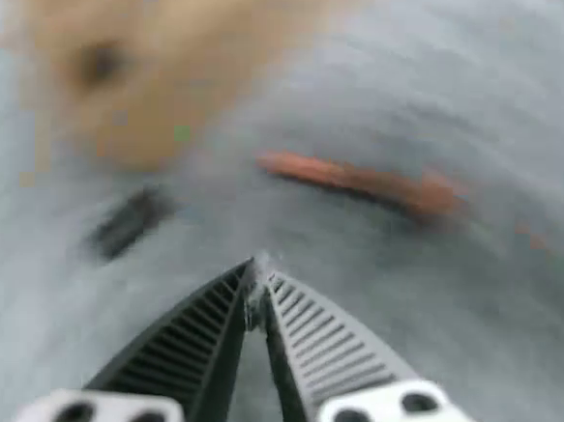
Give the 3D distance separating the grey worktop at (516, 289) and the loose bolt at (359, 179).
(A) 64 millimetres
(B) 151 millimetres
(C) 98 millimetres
A

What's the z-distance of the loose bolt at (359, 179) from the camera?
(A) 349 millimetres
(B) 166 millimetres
B

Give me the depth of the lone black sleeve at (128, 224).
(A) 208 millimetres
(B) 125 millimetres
A

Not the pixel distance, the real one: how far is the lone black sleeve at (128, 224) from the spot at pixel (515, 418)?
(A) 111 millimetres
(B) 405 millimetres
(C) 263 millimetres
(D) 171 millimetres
D

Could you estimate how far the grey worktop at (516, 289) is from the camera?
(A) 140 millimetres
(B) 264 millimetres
A

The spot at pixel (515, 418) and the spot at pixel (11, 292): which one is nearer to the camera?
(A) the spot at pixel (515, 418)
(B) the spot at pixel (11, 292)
A

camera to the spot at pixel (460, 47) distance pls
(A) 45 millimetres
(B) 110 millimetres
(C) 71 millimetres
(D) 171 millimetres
D

